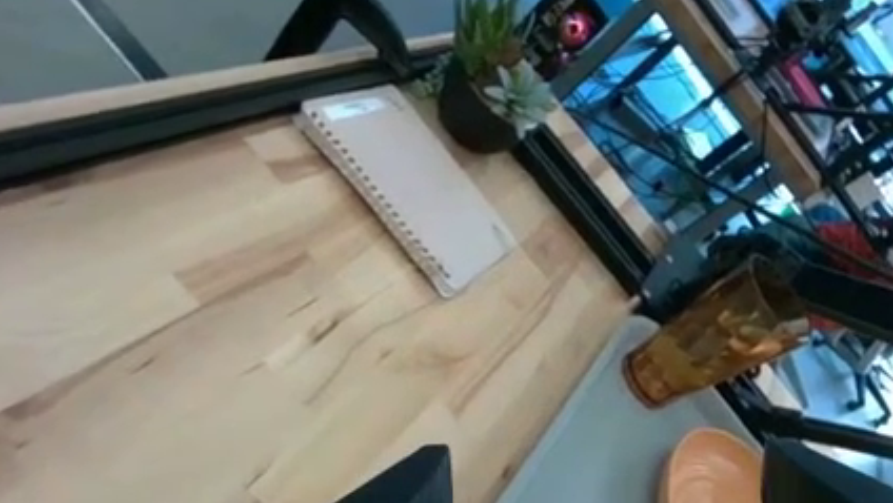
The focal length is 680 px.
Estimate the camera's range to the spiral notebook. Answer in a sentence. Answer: The spiral notebook lies at roughly 21.9 inches from the camera.
